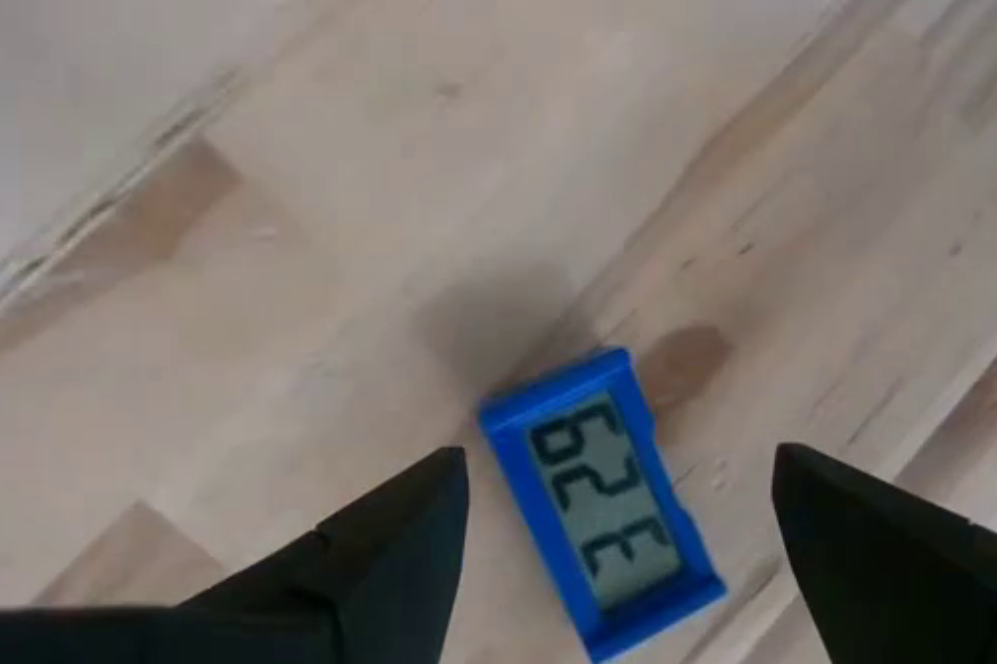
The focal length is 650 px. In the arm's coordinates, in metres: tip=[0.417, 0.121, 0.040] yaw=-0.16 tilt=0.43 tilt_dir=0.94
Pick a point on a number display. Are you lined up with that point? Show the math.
Number display: pixel (600, 503)
Going straight down, the gripper lands at: (591, 446)
Gap right in the picture ~ 0.002 m
Gap up in the picture ~ -0.013 m
Picture right, in the arm's axes = (cos(yaw), sin(yaw)) = (cos(-0.16), sin(-0.16)) = (0.987, -0.159)
Picture up, in the arm's axes = (-sin(yaw), cos(yaw)) = (0.159, 0.987)
Move = gap right * picture right + gap up * picture up = 0.002 * (0.987, -0.159) + (-0.013) * (0.159, 0.987) = (0.000, -0.013) m
Target = tip + move = (0.417, 0.121) + (0.000, -0.013) = (0.417, 0.108) m
Length of the move = sqrt(0.000**2 + (-0.013)**2) = 0.013 m
Lined up (within 0.02 m)? 0.013 < 0.02, so yes
